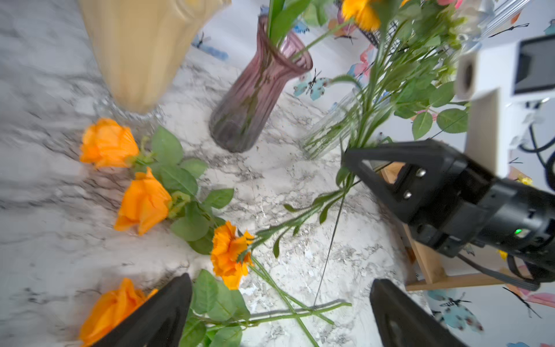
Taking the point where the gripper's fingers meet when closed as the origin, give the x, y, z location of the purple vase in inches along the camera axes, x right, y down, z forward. [-2.8, -5.9, 9.7]
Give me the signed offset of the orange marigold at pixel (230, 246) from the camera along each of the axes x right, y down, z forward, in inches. [-2.1, 2.7, 8.1]
